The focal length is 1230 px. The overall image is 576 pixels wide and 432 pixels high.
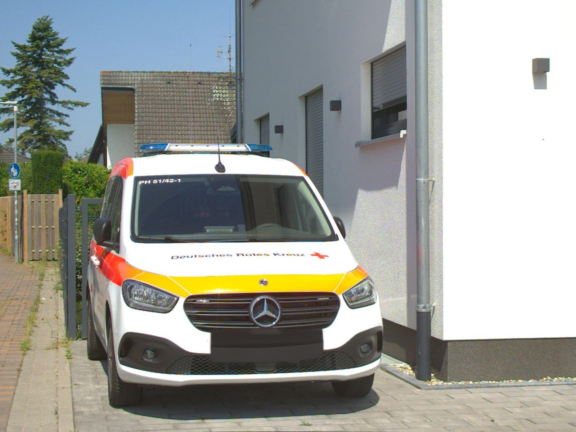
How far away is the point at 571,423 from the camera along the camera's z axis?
7.82 metres

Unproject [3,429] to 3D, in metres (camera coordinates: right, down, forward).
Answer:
(-1.79, 1.34, 7.77)

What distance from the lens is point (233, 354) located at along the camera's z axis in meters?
7.60

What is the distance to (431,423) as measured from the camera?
778 cm

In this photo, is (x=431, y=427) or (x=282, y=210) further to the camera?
(x=282, y=210)

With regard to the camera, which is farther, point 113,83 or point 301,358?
point 113,83

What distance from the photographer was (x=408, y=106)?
10981mm

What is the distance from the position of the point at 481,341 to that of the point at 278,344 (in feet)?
7.22

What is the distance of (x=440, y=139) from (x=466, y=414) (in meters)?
2.32

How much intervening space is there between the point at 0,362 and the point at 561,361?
16.5ft

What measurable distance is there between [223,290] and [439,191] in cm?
244

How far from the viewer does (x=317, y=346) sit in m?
7.98

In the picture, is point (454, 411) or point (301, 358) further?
point (454, 411)

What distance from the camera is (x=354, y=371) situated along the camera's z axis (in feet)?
25.4

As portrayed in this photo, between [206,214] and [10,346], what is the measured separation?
2.97m

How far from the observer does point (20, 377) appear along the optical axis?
10209mm

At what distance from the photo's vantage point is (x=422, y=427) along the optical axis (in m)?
7.66

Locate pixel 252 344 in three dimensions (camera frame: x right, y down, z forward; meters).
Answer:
(-0.22, 0.79, 7.65)

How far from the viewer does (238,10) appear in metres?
20.4

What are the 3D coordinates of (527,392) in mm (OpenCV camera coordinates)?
(1745, 1271, 8978)

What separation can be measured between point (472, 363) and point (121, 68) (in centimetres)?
5290

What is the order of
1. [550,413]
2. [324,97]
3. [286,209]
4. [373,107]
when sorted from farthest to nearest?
[324,97] > [373,107] > [286,209] > [550,413]

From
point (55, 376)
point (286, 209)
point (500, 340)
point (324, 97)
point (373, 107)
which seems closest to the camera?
point (500, 340)
